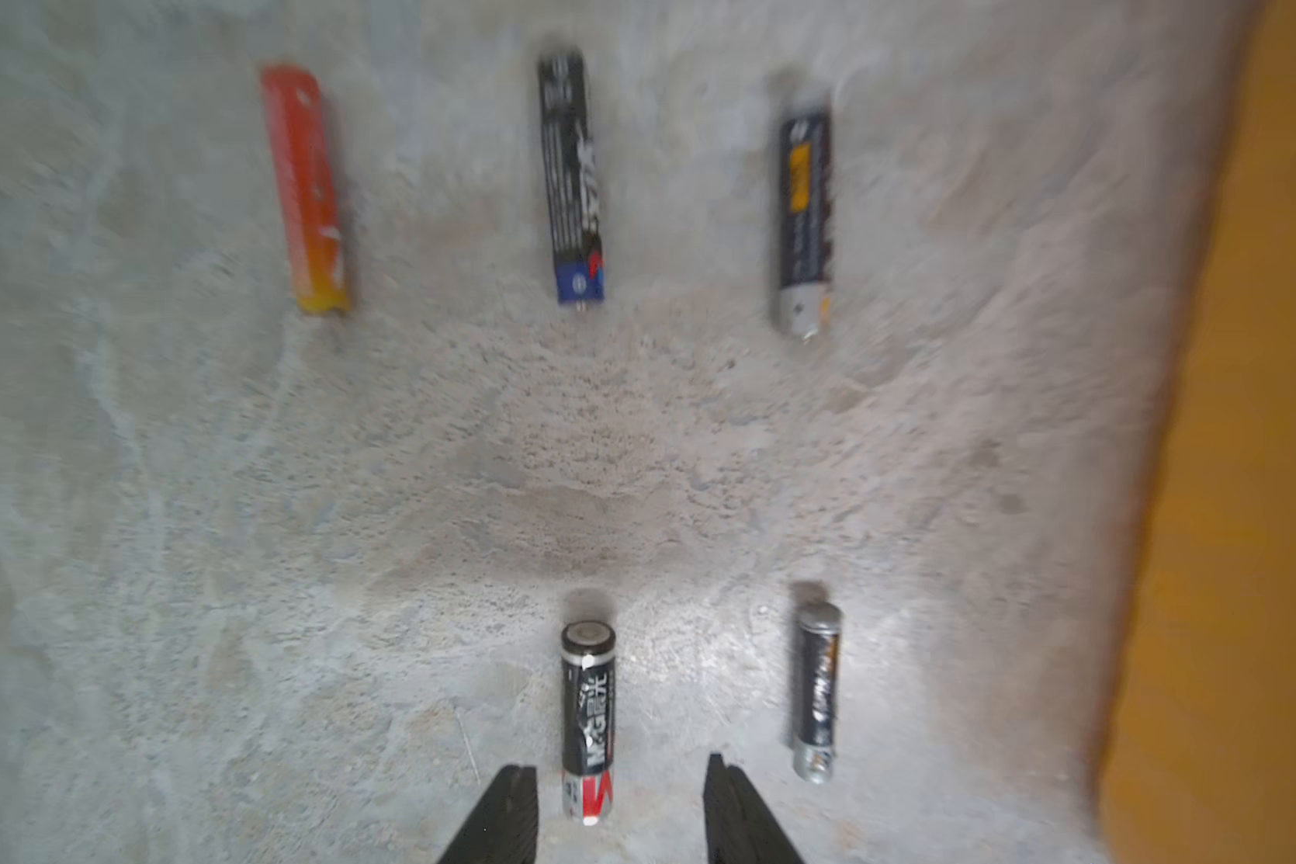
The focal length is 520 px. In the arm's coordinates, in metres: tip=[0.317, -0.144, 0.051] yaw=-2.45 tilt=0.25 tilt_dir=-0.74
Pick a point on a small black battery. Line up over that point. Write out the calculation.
Small black battery: at (590, 684)
Going straight down, the gripper lands at: (632, 660)
Gap right in the picture: about -0.010 m
Gap up in the picture: about 0.000 m
Picture right, in the arm's axes = (cos(yaw), sin(yaw)) = (cos(-2.45), sin(-2.45)) = (-0.770, -0.638)
Picture up, in the arm's axes = (-sin(yaw), cos(yaw)) = (0.638, -0.770)
Move = gap right * picture right + gap up * picture up = -0.010 * (-0.770, -0.638) + 0.000 * (0.638, -0.770) = (0.008, 0.006) m
Target = tip + move = (0.317, -0.144) + (0.008, 0.006) = (0.325, -0.138) m
Distance to move = sqrt(0.008^2 + 0.006^2) = 0.010 m
Already lined up (within 0.02 m)? 0.010 < 0.02, so yes
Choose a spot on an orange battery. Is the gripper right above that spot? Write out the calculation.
Orange battery: at (289, 88)
Going straight down, the gripper lands at: (632, 660)
Gap right in the picture: about -0.067 m
Gap up in the picture: about 0.119 m
Picture right, in the arm's axes = (cos(yaw), sin(yaw)) = (cos(-2.45), sin(-2.45)) = (-0.770, -0.638)
Picture up, in the arm's axes = (-sin(yaw), cos(yaw)) = (0.638, -0.770)
Move = gap right * picture right + gap up * picture up = -0.067 * (-0.770, -0.638) + 0.119 * (0.638, -0.770) = (0.128, -0.049) m
Target = tip + move = (0.317, -0.144) + (0.128, -0.049) = (0.445, -0.193) m
Distance to move = sqrt(0.128^2 + (-0.049)^2) = 0.137 m
Lined up (within 0.02 m)? 0.137 >= 0.02, so no
